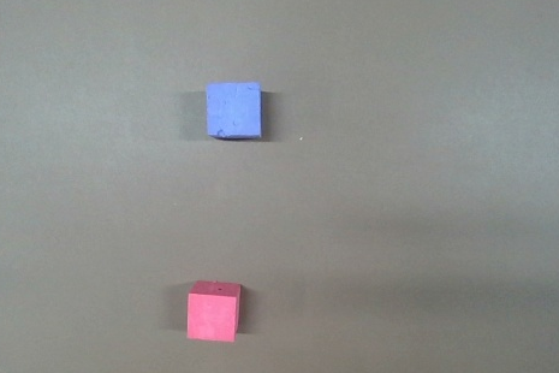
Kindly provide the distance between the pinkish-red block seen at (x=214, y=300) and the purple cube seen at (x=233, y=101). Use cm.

Around 23.6 cm, point to point.

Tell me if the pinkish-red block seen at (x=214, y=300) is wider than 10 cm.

nope

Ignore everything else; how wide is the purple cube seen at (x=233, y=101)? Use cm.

Roughly 6.1 cm.

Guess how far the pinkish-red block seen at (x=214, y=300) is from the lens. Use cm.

Looks like 57.3 cm.

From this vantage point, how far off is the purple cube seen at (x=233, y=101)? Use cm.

53.0 cm.

